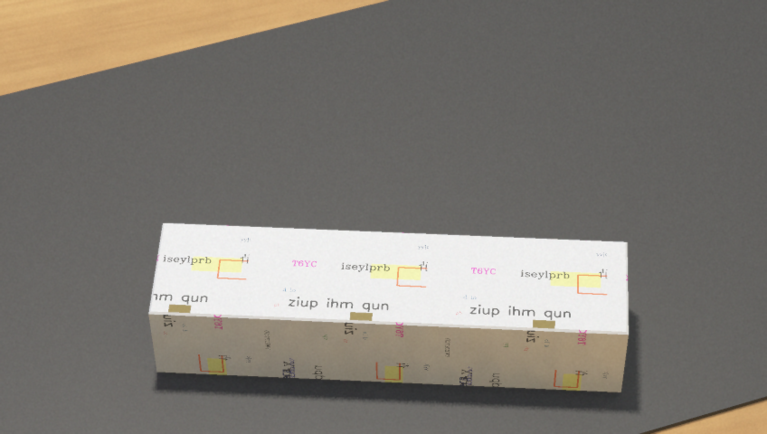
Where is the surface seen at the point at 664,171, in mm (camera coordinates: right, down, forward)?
(122, -20, 976)

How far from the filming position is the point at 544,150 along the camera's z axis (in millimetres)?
984

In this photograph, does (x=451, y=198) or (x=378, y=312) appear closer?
(x=378, y=312)

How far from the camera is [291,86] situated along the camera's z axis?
1010 millimetres

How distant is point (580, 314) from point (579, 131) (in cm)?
13.7

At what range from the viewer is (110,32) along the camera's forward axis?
103.5 centimetres

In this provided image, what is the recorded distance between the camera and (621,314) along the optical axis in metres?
0.877

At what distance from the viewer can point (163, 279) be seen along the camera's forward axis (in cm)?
88.9

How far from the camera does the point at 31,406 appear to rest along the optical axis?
90.0 cm

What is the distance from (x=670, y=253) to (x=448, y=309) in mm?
119

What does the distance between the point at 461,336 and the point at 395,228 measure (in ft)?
0.303

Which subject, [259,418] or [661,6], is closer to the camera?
[259,418]

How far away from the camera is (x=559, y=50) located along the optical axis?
102.3 centimetres

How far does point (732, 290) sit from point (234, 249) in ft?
0.681

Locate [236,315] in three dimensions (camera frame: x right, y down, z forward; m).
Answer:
(-0.057, 0.038, 0.878)

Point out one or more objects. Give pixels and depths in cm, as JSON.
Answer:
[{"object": "box", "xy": [391, 307], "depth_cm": 88.0}]

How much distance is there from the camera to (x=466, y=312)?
2.880 ft

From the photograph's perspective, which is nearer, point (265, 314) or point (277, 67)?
point (265, 314)
